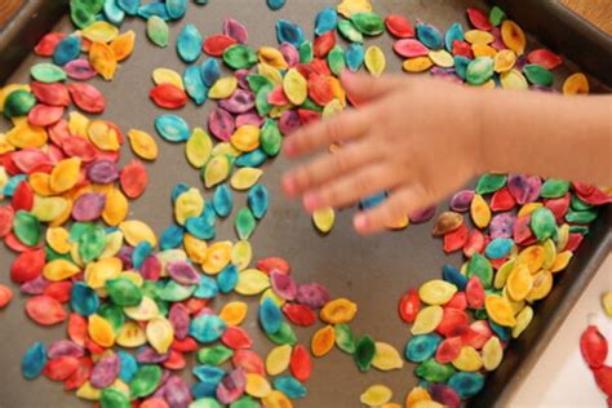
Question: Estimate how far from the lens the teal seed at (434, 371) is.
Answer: That's 648 millimeters.

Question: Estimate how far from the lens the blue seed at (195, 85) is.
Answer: That's 664 millimeters.

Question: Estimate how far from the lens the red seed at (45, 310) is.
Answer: That's 616 millimeters.

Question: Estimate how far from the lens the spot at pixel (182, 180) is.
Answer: That's 651 millimeters.

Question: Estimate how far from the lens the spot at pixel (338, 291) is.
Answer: That's 652 millimeters.

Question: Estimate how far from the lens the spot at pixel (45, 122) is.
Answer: That's 643 millimeters.

